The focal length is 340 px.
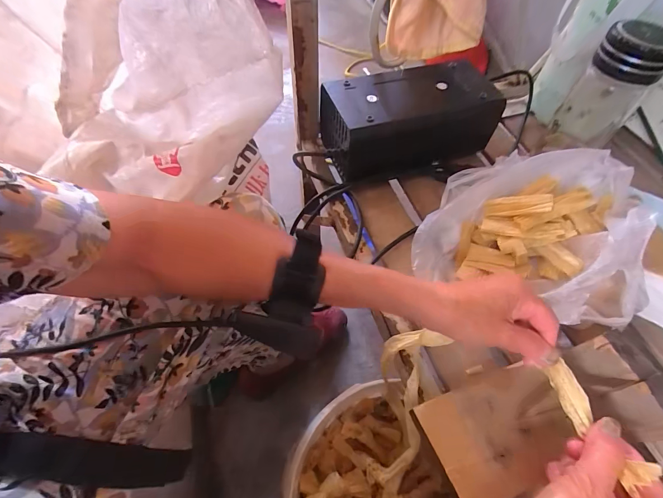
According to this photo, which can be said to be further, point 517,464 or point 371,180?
point 371,180

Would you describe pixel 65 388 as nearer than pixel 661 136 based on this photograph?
Yes

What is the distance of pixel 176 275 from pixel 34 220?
0.08 metres

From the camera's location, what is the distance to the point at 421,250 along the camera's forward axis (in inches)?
14.83

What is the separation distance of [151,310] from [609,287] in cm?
43.9

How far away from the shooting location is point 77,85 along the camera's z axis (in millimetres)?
357

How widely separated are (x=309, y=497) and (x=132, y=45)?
0.48 m

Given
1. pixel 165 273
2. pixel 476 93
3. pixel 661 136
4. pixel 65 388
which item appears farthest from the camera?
pixel 661 136

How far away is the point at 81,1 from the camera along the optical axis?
0.998ft

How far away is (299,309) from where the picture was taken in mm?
264

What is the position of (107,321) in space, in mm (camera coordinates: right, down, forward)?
(-185, 61, 283)

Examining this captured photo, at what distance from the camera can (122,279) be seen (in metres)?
0.24

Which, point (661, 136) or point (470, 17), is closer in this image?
point (470, 17)

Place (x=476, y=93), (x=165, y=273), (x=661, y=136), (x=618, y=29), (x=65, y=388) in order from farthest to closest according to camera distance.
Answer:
(x=661, y=136) > (x=476, y=93) > (x=618, y=29) > (x=65, y=388) > (x=165, y=273)

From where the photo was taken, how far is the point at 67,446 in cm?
26.0

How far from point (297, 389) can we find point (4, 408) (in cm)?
43.4

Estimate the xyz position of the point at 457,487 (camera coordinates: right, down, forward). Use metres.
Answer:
(0.096, 0.182, 0.246)

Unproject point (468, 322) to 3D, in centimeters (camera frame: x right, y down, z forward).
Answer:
(10.1, 5.5, 24.4)

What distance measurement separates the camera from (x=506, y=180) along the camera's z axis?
37.1 cm

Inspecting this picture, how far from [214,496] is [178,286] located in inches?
19.60

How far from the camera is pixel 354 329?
72.7cm

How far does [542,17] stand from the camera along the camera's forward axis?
495 mm

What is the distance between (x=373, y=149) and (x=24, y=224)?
33.4 cm
